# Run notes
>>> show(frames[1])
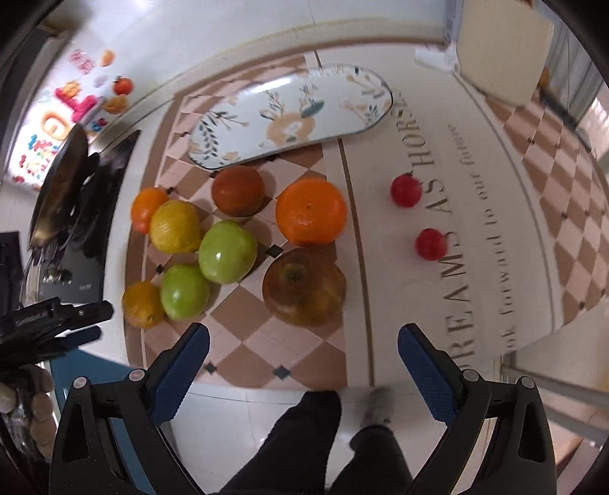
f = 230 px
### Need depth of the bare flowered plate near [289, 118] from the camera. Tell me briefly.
Roughly 270 mm.

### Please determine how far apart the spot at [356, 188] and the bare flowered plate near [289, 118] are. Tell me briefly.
~138 mm

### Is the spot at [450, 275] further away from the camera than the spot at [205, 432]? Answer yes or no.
no

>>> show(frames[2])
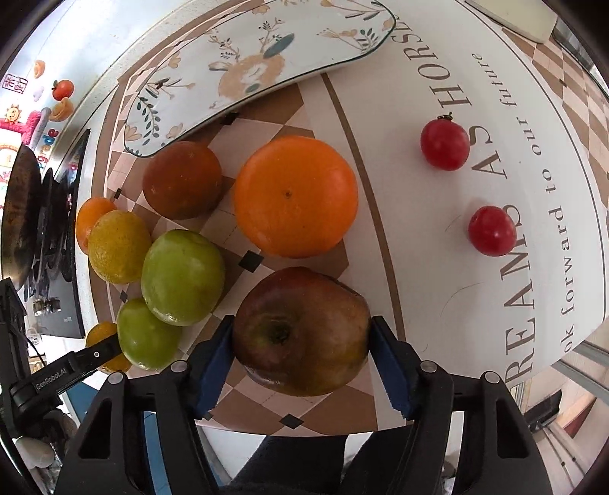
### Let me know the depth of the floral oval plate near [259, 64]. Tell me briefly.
The depth is 150 mm.

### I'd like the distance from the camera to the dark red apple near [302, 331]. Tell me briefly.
I'd say 84 mm.

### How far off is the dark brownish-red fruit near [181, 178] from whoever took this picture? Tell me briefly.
Around 118 mm.

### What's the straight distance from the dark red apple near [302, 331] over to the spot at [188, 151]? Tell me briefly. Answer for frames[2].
The distance is about 121 mm.

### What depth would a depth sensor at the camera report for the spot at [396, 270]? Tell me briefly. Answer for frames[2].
Estimated at 129 mm.

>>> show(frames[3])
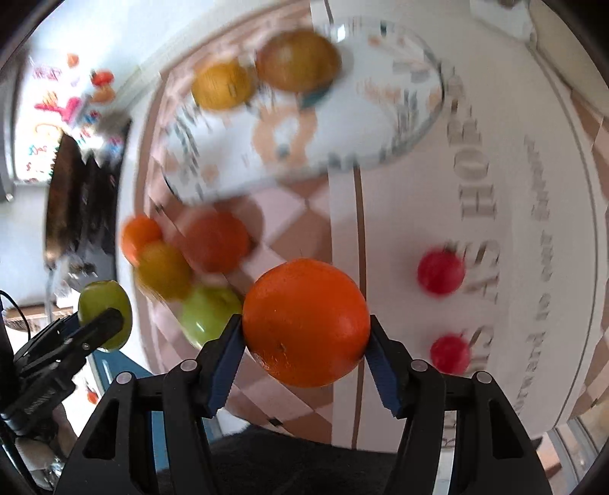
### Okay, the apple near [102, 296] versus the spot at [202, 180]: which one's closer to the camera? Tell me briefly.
The apple near [102, 296] is nearer the lens.

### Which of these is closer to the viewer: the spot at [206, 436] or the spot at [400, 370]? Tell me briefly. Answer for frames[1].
The spot at [400, 370] is the nearer one.

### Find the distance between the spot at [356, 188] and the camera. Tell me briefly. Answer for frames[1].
I'd estimate 232 mm.

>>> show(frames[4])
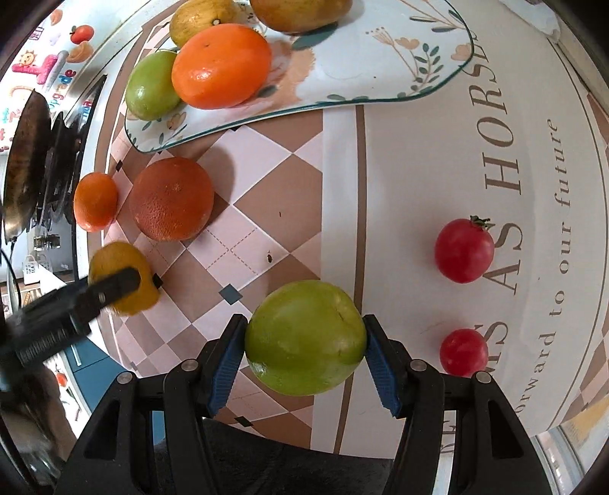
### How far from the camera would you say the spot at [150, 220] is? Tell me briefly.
That's 109 mm.

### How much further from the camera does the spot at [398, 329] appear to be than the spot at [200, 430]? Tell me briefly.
About 76 mm further away.

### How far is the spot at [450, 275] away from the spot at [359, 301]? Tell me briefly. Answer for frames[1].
92 mm or so.

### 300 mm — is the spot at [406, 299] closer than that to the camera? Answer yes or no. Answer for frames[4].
yes

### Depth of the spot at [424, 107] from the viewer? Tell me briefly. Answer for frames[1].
Depth: 236 mm.

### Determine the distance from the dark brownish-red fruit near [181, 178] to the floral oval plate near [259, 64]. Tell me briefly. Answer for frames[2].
About 131 mm apart.

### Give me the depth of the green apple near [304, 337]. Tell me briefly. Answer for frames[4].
That's 90 mm.

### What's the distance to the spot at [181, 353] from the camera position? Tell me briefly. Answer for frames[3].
The spot at [181, 353] sits about 274 mm away.

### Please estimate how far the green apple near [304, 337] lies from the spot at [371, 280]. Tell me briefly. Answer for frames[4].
Straight line: 55 mm.

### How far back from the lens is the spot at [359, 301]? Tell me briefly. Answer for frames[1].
205 mm, roughly.

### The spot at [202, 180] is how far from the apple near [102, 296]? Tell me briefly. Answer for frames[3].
Roughly 152 mm.

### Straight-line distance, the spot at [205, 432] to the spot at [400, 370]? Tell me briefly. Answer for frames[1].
Roughly 1320 mm.

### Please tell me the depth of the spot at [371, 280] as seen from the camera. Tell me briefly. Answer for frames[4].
Maybe 126 mm.

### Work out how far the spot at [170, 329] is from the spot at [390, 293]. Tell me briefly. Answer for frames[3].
Just about 285 mm.

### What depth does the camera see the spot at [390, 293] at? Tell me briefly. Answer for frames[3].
About 163 mm.

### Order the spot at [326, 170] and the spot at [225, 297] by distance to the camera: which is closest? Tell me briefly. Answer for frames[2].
Looks like the spot at [326, 170].

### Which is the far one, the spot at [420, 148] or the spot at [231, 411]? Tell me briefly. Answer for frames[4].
The farther one is the spot at [231, 411].

